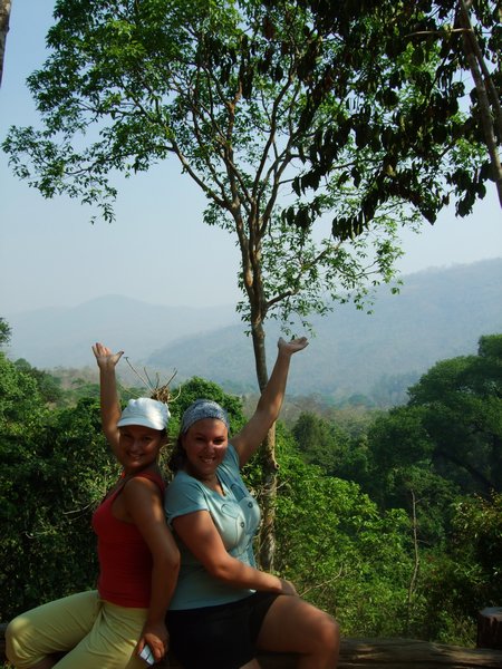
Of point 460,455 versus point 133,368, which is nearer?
point 133,368

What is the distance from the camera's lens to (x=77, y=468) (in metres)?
12.7

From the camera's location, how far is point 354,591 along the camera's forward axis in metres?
15.1

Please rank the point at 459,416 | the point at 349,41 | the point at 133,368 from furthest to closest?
the point at 459,416 > the point at 133,368 > the point at 349,41

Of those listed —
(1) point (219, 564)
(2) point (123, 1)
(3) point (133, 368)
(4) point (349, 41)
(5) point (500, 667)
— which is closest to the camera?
(1) point (219, 564)

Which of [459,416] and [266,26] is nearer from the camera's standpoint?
[266,26]

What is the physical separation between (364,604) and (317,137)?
1342cm

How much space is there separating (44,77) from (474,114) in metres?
8.03

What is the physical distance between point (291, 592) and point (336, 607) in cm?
1283

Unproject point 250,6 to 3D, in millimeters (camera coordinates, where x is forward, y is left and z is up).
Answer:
(9203, 7, 4286)

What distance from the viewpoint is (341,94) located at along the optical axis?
4.43m

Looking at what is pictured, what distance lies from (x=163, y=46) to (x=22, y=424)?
9776 mm

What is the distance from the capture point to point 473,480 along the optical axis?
3819 cm

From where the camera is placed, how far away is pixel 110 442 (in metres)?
2.74

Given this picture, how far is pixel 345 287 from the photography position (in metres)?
11.4

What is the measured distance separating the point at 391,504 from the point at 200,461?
32218 mm

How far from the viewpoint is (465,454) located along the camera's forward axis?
37250 millimetres

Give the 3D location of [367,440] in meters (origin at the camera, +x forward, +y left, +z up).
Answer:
(38.66, -6.39, -5.84)

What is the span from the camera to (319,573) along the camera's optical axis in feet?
45.7

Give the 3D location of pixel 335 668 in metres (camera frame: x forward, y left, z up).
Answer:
(2.35, -0.28, -1.11)

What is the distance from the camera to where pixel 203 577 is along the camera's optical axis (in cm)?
228

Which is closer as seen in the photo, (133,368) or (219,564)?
(219,564)

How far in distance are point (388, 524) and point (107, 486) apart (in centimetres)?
799
